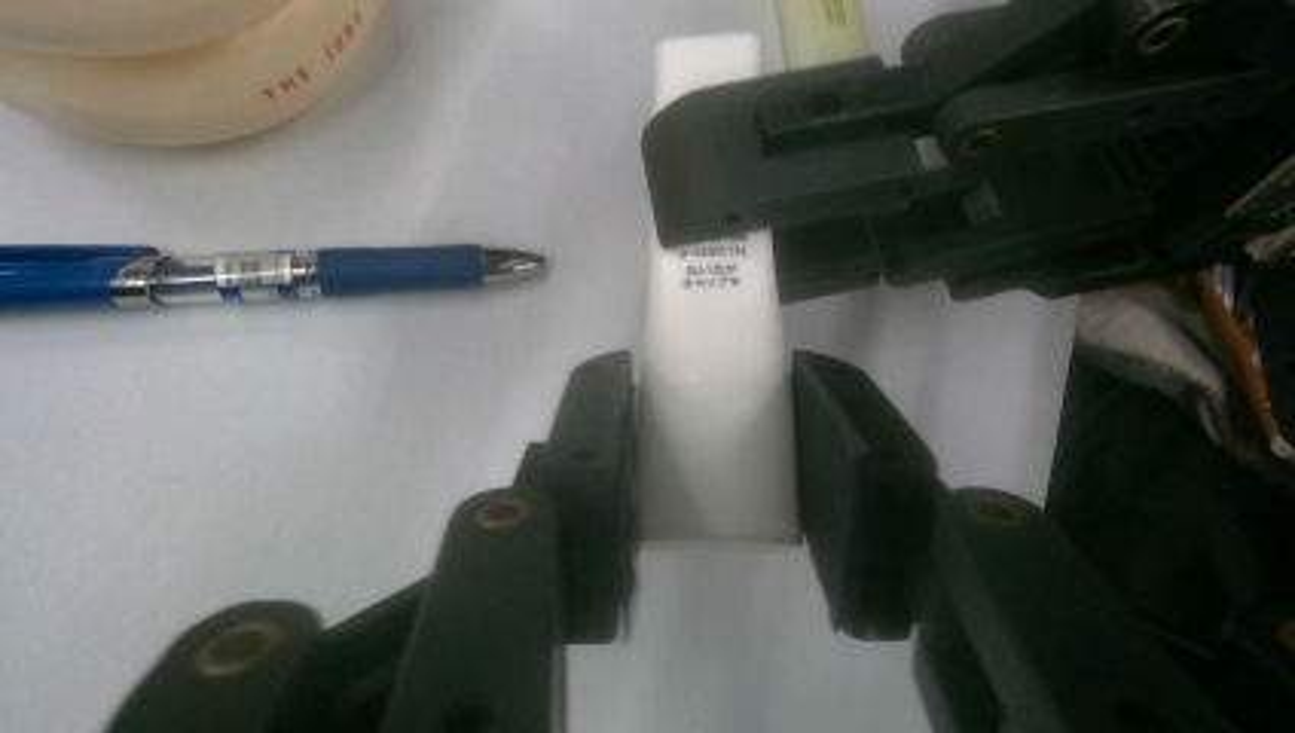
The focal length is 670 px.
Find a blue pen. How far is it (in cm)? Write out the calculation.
Position in the image: (310, 273)
Edge pixels: (273, 251), (273, 303)
Span in pixels = 303 - 251 = 52 px
Actual span ≈ 1.3 cm
Distance = focal length × actual span / span in pixels = 670 × 1.3 / 52 = 16.8 cm
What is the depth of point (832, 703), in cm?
17.2
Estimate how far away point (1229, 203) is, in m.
0.119
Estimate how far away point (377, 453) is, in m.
0.161
